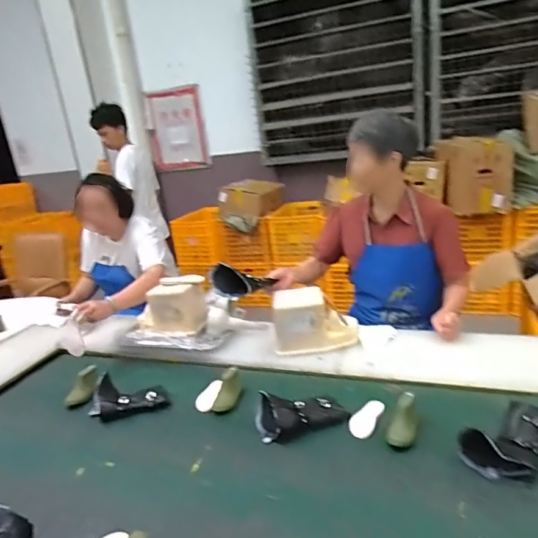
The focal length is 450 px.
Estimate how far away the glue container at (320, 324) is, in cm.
134.3
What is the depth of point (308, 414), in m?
1.058
